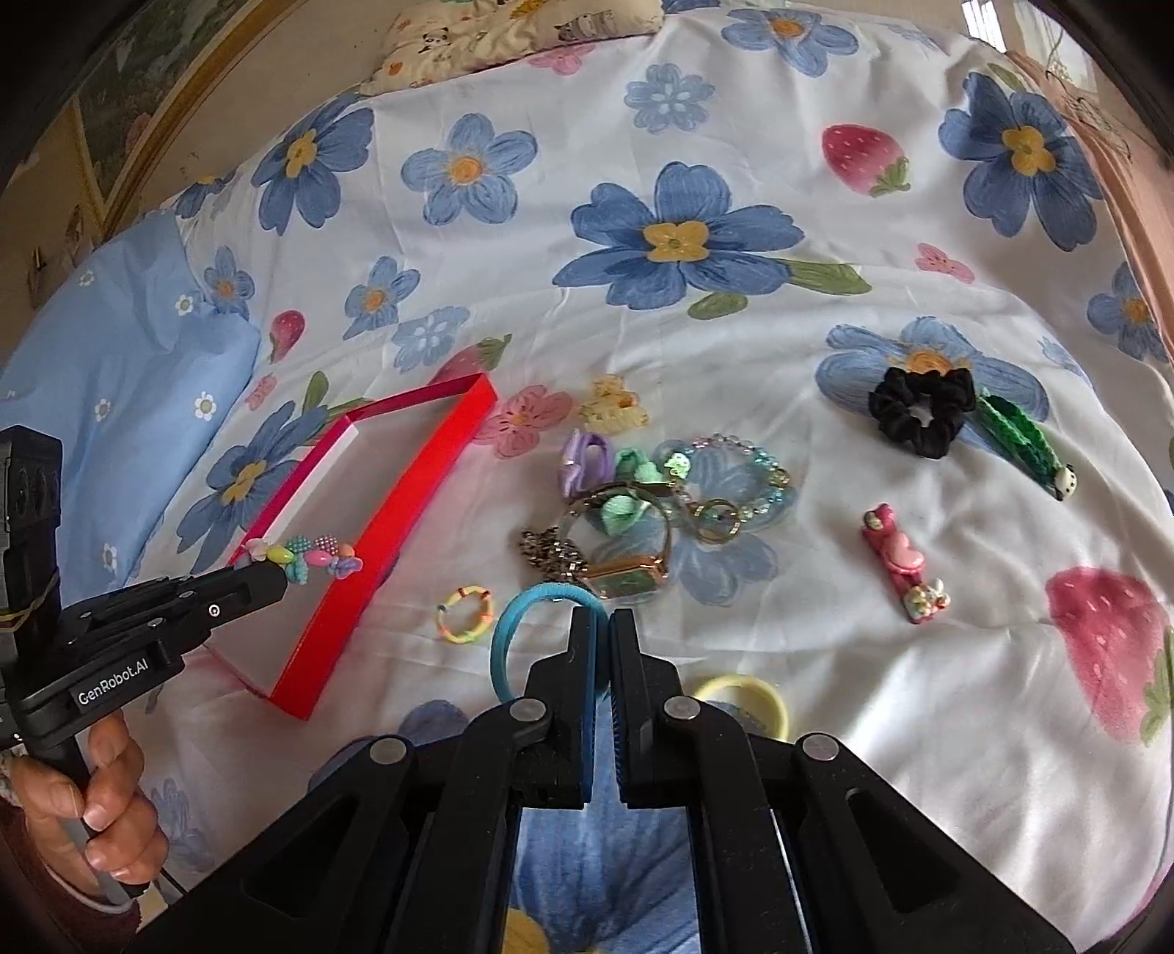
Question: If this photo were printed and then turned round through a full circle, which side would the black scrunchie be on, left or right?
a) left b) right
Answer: b

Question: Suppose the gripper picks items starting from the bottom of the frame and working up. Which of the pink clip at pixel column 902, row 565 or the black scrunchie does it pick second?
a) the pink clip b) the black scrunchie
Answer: b

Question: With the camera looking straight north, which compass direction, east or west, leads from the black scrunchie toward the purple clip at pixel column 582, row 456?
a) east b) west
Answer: b

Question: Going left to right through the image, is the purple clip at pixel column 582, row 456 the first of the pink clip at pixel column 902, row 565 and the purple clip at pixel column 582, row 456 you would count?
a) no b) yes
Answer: b

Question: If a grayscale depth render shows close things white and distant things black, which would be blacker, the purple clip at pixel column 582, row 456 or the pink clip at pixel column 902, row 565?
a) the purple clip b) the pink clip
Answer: a

